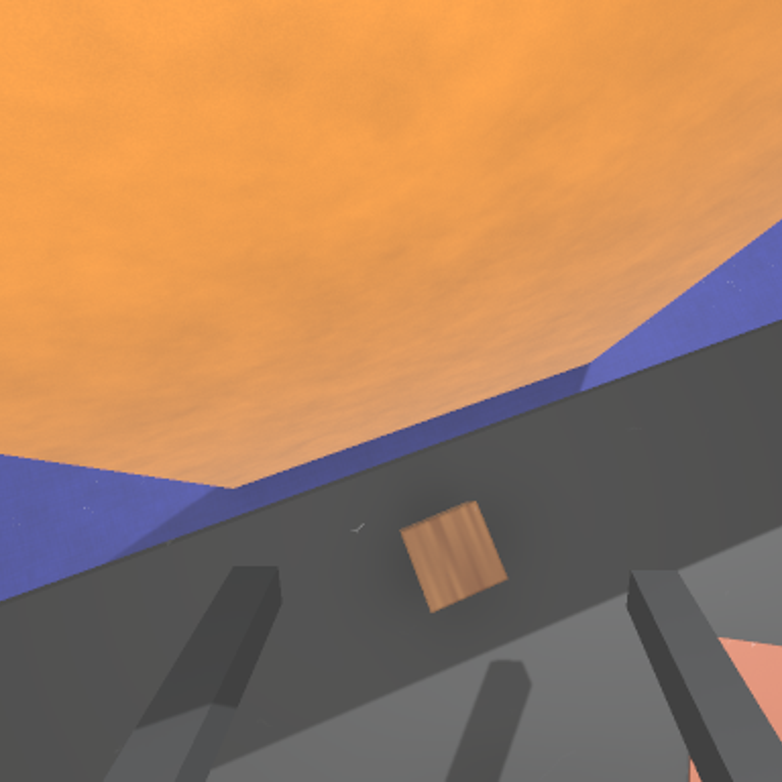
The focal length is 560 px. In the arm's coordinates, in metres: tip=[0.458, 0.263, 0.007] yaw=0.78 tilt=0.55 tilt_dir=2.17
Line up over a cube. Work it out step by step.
Cube: pixel (453, 554)
Where the gripper would land: (442, 571)
Offset right in the image ≈ 0.004 m
Offset up in the image ≈ 0.006 m
Image right, in the arm's axes = (cos(yaw), sin(yaw)) = (cos(0.78), sin(0.78)) = (0.711, 0.703)
Image up, in the arm's axes = (-sin(yaw), cos(yaw)) = (-0.703, 0.711)
Move = offset right × image right + offset up × image up = 0.004 × (0.711, 0.703) + 0.006 × (-0.703, 0.711) = (-0.001, 0.007) m
New position = tip + move = (0.458, 0.263) + (-0.001, 0.007) = (0.457, 0.270) m
Length of the move = √((-0.001)² + 0.007²) = 0.007 m
Lined up before moving (within 0.02 m)? 0.007 < 0.02, so yes
